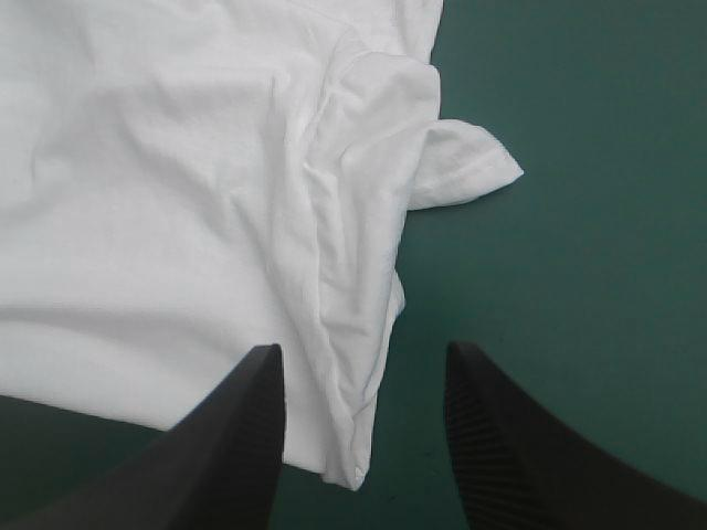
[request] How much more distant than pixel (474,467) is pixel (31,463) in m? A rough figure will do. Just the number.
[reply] 0.21
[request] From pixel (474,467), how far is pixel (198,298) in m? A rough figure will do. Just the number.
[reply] 0.23
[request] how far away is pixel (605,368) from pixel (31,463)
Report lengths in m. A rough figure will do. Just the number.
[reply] 0.32
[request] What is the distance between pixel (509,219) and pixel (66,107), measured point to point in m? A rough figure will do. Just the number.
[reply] 0.26
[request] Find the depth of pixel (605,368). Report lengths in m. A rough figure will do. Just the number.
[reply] 0.29
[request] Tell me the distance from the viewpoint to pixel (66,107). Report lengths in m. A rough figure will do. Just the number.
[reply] 0.31
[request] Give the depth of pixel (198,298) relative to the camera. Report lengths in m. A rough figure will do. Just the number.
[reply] 0.30
